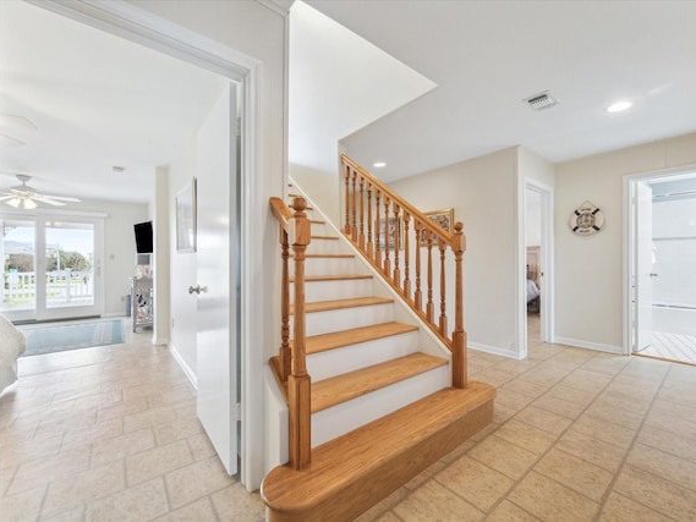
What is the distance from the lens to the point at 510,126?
2890 mm

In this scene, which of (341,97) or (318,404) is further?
(341,97)

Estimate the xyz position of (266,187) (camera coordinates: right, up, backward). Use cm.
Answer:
(-40, 36, -149)

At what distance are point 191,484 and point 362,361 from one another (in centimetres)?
107

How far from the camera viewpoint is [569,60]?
1937mm

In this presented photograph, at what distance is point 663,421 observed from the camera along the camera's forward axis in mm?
1957

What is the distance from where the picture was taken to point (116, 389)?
2691mm

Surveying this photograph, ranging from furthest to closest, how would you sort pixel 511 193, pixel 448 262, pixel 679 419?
pixel 448 262 > pixel 511 193 > pixel 679 419

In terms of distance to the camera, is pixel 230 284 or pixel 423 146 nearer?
pixel 230 284

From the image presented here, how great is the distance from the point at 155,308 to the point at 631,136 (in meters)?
5.94

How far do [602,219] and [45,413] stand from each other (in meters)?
5.62

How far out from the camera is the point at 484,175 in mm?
3658

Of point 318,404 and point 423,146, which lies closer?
point 318,404

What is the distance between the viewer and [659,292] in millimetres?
4957

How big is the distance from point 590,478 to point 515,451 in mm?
336

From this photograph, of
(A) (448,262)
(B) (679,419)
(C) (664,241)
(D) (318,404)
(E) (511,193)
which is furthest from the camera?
(C) (664,241)

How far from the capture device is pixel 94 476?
5.27 ft

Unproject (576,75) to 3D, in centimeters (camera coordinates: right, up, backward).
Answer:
(163, 132, -209)

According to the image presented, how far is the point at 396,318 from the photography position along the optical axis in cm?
245

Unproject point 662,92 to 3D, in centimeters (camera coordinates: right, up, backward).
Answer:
(245, 131, -226)

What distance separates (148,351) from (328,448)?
3397mm

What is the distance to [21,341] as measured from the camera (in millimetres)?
2765

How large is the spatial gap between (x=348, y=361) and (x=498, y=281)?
2447 millimetres
